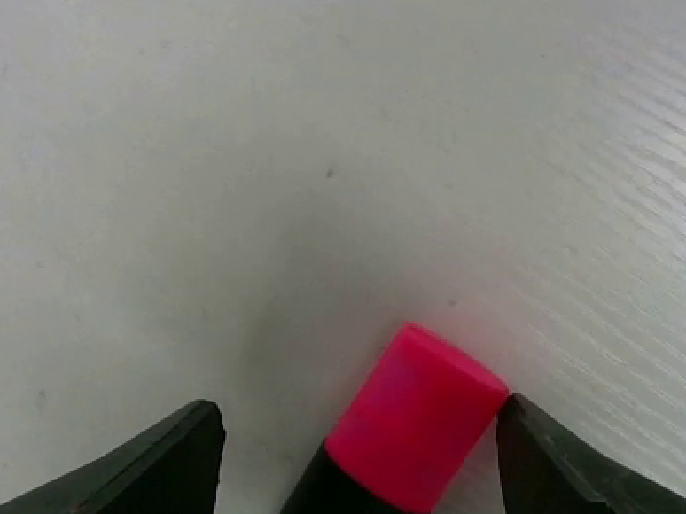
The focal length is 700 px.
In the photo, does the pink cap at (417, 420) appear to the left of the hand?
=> No.
